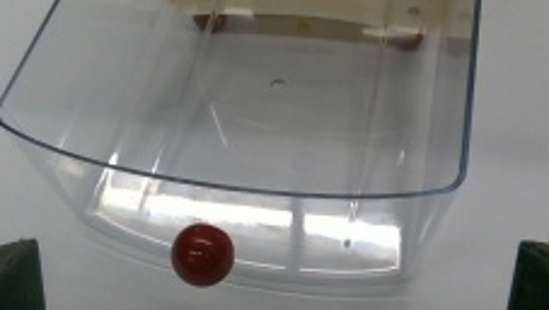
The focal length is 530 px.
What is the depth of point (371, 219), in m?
0.19
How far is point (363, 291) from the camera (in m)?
0.17
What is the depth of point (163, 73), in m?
0.25
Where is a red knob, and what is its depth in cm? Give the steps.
Pixel: (201, 248)
Edges: (175, 241), (229, 268)
Apparent size = sqrt((229 - 175)^2 + (268 - 241)^2) = 60 px
Physical size: about 1.7 cm
Distance = focal length * physical size / apparent size = 530 * 1.7 / 60 = 15.0 cm
